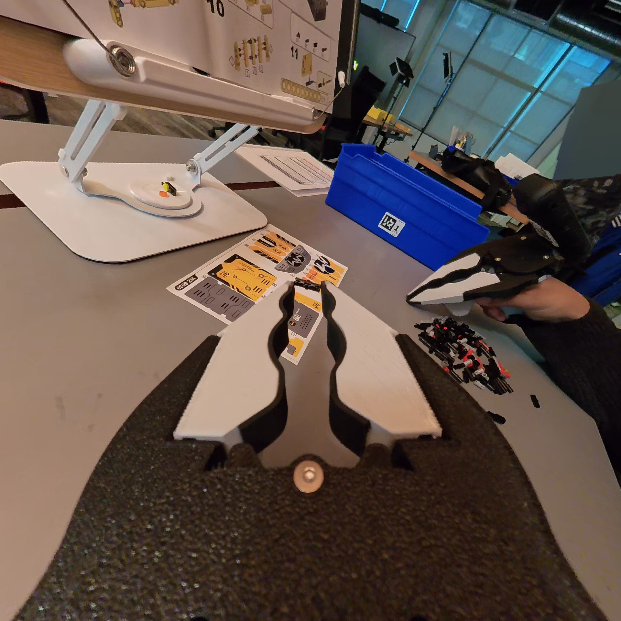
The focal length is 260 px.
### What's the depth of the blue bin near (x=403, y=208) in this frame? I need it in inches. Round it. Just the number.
18

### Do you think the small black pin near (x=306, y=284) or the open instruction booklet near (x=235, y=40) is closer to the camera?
open instruction booklet

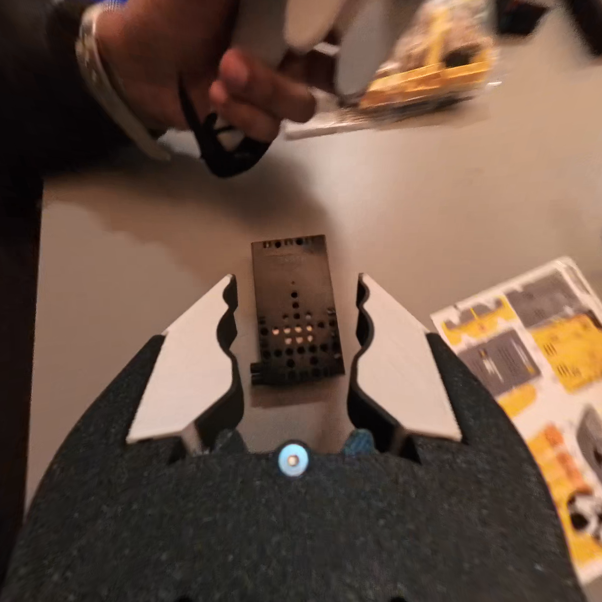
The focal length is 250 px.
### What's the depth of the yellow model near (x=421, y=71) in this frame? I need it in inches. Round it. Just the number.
8

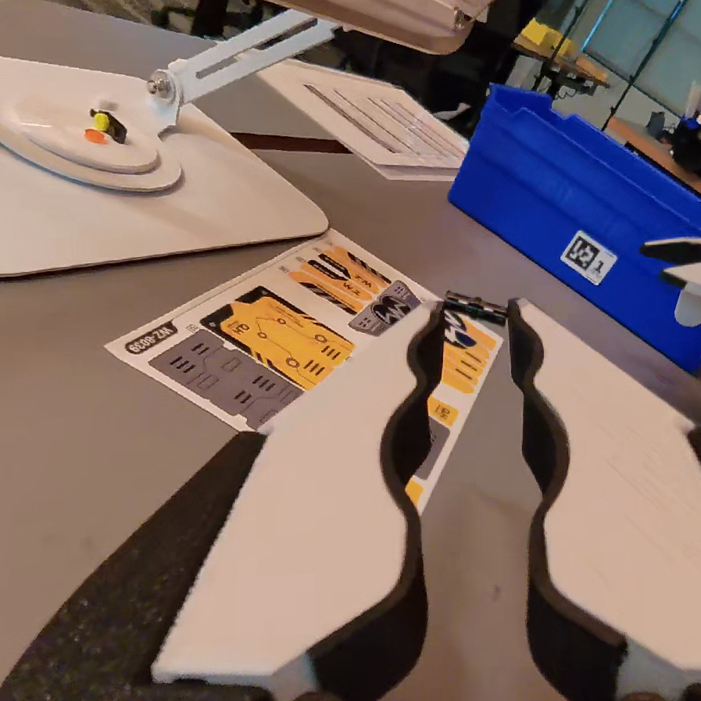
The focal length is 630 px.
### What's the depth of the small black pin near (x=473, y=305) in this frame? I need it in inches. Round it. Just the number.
6

